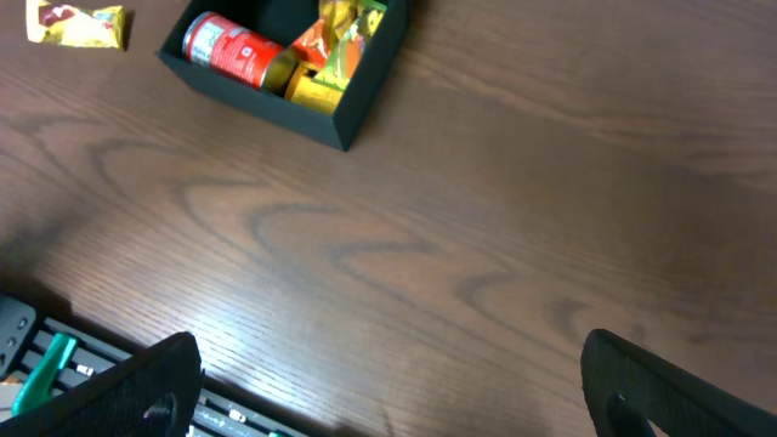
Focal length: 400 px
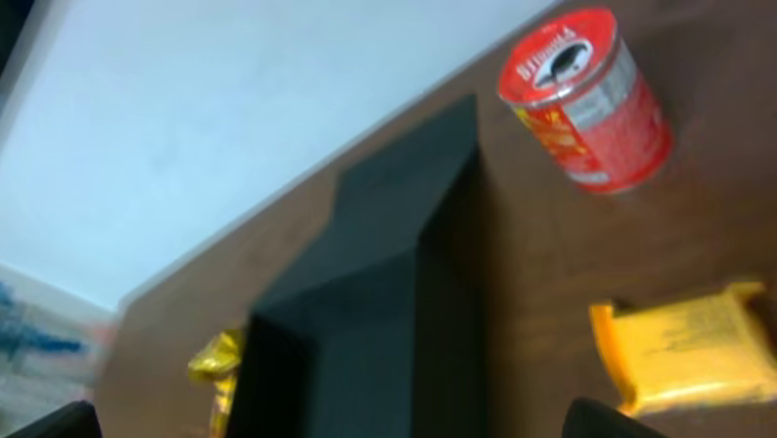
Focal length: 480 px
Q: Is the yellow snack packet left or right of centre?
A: right
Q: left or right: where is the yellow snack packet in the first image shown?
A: left
